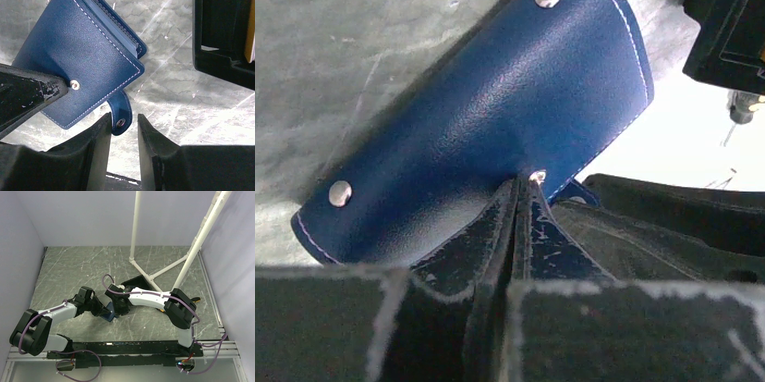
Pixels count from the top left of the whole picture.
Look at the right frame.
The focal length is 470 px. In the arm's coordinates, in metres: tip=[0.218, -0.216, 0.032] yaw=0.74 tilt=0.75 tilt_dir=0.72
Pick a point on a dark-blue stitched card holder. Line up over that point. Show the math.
Dark-blue stitched card holder: pixel (491, 119)
Where the gripper would land: (463, 134)
Gap right in the picture ≈ -0.003 m
Gap up in the picture ≈ 0.030 m
Picture right, in the arm's axes = (cos(yaw), sin(yaw)) = (cos(0.74), sin(0.74)) = (0.738, 0.674)
Picture up, in the arm's axes = (-sin(yaw), cos(yaw)) = (-0.674, 0.738)
Move = gap right · picture right + gap up · picture up = -0.003 · (0.738, 0.674) + 0.030 · (-0.674, 0.738) = (-0.022, 0.020) m
New position = tip + move = (0.218, -0.216) + (-0.022, 0.020) = (0.196, -0.196) m
Distance to move = √((-0.022)² + 0.020²) = 0.030 m
Lined up to begin with (within 0.02 m)? 0.030 ≥ 0.02, so no
